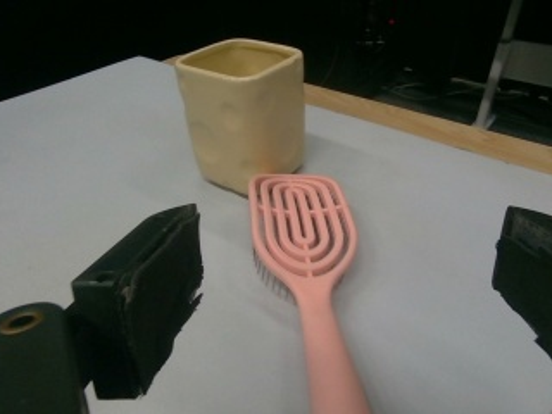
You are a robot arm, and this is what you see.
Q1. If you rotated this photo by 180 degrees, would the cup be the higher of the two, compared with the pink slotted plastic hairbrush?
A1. no

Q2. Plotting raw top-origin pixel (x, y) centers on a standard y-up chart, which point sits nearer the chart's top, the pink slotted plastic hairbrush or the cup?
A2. the pink slotted plastic hairbrush

